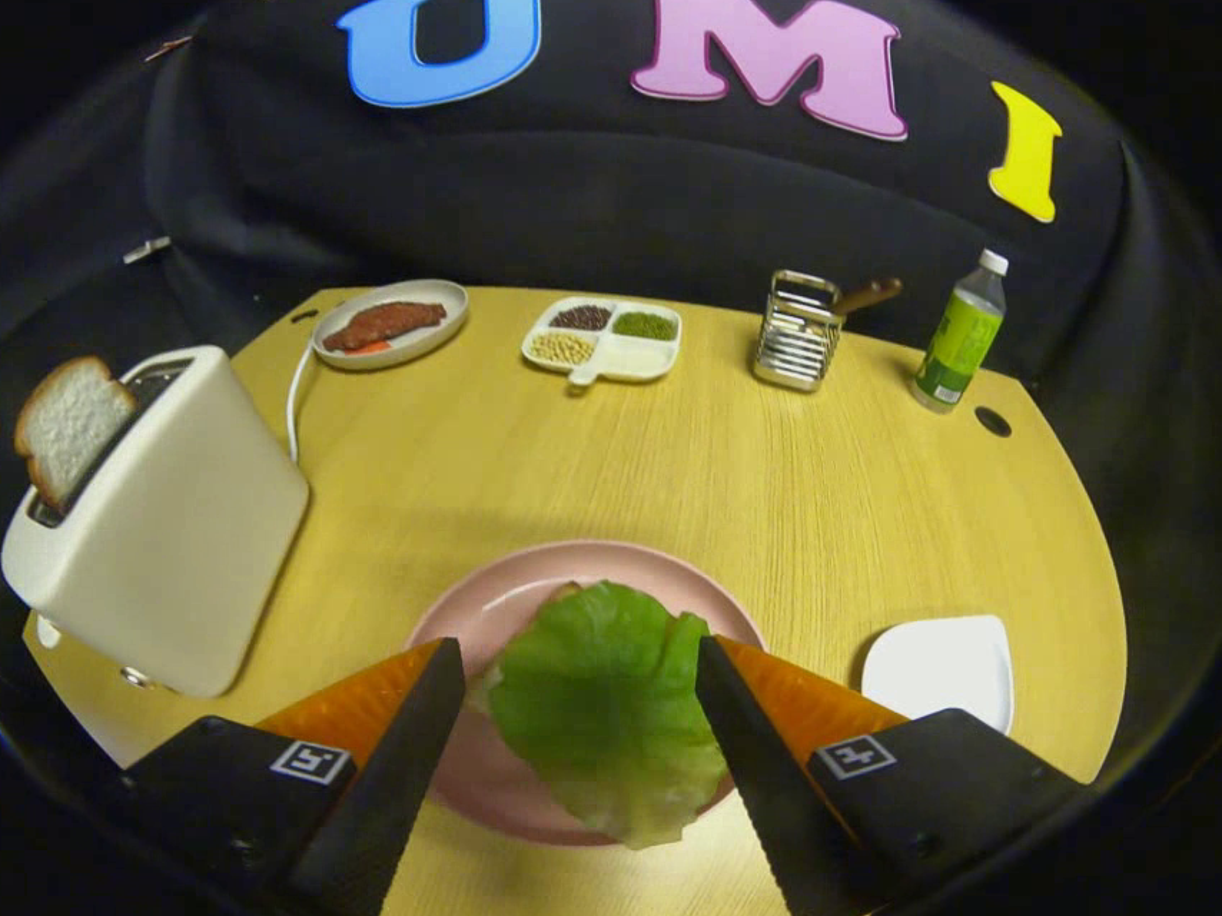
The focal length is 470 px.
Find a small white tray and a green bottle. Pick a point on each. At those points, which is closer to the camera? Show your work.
Small white tray: pixel (627, 358), depth ≈ 45.1 cm
Green bottle: pixel (946, 372), depth ≈ 38.0 cm
Comparison: 38.0 < 45.1
Closer: green bottle
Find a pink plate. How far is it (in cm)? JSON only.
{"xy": [488, 783], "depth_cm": 18.2}
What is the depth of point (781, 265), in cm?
55.1
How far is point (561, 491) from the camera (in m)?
0.347
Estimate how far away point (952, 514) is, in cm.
31.7
